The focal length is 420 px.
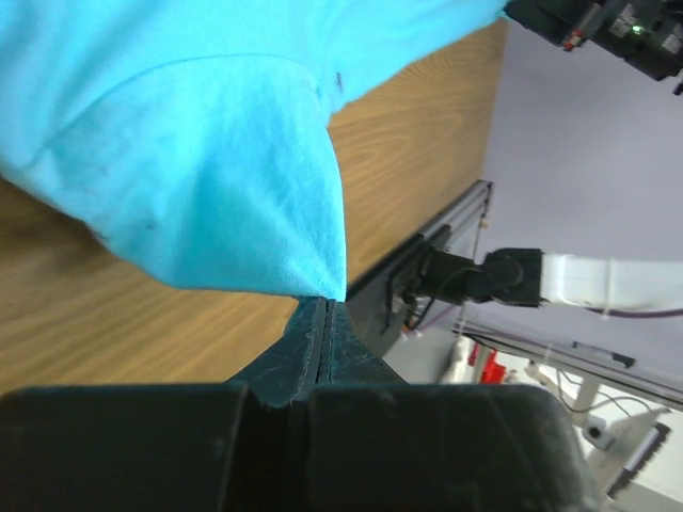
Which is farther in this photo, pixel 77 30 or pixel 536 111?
pixel 536 111

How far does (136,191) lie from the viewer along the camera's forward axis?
135 millimetres

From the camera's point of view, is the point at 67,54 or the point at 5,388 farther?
the point at 5,388

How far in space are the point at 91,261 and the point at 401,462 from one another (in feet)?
0.569

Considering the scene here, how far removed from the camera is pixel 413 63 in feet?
1.223

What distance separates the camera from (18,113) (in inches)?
4.52

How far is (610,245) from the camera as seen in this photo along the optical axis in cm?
70.2

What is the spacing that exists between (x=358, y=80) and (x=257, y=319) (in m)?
0.176

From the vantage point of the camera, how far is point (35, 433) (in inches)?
1.24

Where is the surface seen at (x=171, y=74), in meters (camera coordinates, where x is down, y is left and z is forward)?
(-0.067, 0.062, 0.148)

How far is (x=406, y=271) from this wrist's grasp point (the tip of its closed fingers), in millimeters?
347

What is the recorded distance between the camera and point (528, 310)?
32.17 inches

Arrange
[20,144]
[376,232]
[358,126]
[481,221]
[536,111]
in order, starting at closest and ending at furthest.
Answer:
[20,144], [358,126], [376,232], [536,111], [481,221]

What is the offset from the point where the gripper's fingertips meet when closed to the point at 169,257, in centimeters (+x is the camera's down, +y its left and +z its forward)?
(-1.8, 5.4, -0.8)

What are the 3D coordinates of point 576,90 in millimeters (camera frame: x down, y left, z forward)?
(-267, -360, 641)

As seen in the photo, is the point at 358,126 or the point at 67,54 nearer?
the point at 67,54

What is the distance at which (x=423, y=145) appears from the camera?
0.450 m

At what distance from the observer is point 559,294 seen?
0.452 metres

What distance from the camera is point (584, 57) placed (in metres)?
0.618

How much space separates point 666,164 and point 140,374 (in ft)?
2.438

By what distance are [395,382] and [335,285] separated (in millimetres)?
65

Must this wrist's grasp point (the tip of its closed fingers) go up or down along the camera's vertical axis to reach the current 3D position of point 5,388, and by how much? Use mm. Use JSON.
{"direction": "down", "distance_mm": 30}

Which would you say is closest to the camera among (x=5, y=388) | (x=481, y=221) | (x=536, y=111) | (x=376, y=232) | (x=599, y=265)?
(x=5, y=388)

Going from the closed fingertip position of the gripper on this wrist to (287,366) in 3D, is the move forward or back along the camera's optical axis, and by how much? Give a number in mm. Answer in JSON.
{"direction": "back", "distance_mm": 64}

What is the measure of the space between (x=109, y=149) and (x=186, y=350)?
128 mm

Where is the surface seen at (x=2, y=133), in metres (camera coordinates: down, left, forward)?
(-0.035, 0.093, 0.112)

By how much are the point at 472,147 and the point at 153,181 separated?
0.573m
